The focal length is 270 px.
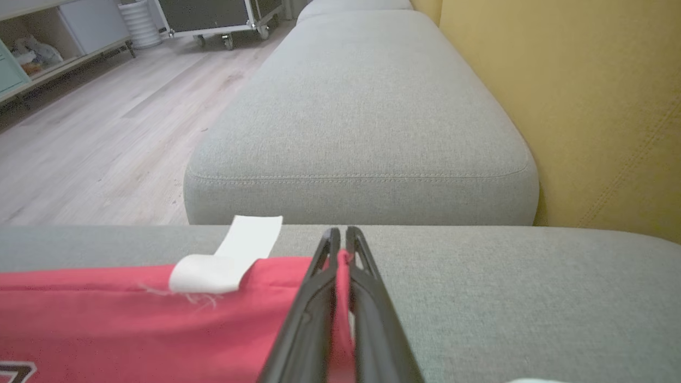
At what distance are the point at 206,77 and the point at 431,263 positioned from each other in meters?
1.998

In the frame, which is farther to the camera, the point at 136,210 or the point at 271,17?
the point at 271,17

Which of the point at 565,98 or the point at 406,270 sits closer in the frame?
the point at 406,270

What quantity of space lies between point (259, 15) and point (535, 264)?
8.351ft

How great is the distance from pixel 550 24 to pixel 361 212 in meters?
0.407

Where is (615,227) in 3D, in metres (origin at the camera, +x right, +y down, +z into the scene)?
(0.355, 0.046, 0.332)

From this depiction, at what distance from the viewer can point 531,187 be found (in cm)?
38.2

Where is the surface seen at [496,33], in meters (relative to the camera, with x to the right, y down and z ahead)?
(0.338, -0.342, 0.603)

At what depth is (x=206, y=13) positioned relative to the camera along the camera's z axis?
2.065m

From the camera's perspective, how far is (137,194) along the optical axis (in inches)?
36.49

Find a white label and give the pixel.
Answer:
(230, 253)

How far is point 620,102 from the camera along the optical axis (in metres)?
0.296

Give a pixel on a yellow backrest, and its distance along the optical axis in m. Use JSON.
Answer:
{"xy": [590, 95], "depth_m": 0.336}

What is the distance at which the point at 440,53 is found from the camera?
68.2 cm

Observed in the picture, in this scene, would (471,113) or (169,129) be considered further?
(169,129)

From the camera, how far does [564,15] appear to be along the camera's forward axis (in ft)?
1.272

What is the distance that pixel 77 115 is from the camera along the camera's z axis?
1524mm

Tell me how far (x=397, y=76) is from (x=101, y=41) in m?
2.577

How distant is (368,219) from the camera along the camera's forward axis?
384 mm
